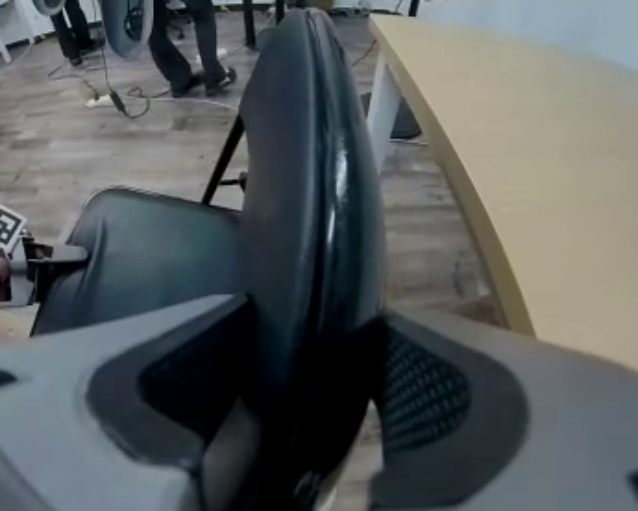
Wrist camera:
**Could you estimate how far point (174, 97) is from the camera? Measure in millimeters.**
about 1411 millimeters

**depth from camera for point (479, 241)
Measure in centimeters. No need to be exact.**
about 23 centimeters

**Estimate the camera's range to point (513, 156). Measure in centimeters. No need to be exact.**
about 24 centimeters

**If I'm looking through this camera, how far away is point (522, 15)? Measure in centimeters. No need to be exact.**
about 92 centimeters

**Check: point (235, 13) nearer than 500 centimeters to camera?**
yes

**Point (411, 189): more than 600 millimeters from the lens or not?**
yes

